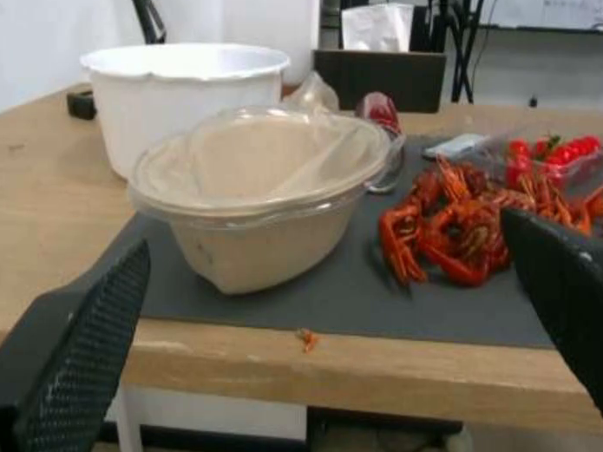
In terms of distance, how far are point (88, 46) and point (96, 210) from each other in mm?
582

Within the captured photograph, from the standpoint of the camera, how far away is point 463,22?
1.97m

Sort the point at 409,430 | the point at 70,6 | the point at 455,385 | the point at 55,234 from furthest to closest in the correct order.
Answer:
the point at 409,430 → the point at 70,6 → the point at 55,234 → the point at 455,385

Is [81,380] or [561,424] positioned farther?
[561,424]

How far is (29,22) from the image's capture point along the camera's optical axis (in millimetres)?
837

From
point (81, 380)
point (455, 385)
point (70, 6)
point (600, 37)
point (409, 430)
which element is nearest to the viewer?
point (81, 380)

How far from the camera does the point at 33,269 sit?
31.0 centimetres

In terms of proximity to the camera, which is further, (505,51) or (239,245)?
(505,51)

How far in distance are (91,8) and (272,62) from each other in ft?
1.73

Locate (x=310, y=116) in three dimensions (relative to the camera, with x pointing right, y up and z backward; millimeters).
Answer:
(7, 71, -360)

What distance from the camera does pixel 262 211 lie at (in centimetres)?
22.7

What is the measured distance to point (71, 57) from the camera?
0.85 meters

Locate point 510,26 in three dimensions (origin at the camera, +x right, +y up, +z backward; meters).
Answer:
(1.269, 0.911, -2.553)

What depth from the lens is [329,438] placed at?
124.2 cm

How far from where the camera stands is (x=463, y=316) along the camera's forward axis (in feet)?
0.91

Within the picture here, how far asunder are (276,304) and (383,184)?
0.20 metres

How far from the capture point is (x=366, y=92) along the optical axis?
736mm

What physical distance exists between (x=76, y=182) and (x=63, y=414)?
424mm

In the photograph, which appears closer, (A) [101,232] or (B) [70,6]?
(A) [101,232]

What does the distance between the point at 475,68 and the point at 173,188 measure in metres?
2.98

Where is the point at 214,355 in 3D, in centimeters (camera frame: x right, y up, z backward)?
(-5.1, -5.6, -24.7)

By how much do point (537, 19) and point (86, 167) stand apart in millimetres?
2795

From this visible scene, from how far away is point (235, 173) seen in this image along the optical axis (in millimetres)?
316
